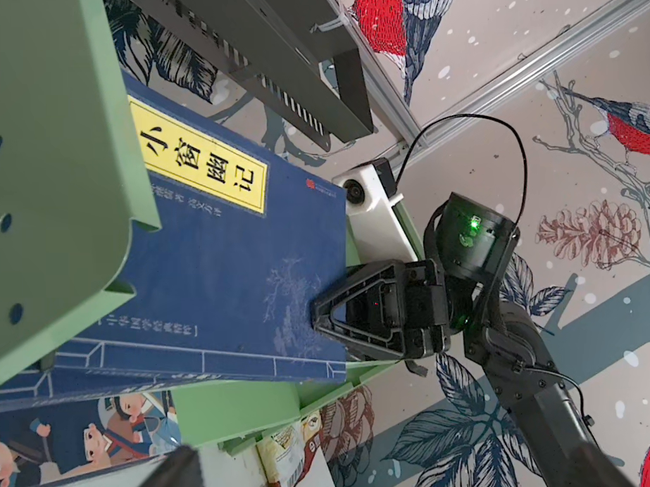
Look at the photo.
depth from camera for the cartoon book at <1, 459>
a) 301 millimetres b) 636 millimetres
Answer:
a)
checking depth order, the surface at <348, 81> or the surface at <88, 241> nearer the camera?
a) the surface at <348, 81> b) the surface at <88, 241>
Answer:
b)
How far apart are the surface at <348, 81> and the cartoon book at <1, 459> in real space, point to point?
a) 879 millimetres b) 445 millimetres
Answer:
b)
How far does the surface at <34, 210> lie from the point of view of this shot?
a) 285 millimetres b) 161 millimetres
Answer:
b)
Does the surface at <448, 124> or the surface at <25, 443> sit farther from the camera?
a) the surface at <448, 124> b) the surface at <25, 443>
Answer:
a)
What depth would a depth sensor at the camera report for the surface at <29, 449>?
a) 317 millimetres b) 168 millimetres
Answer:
a)
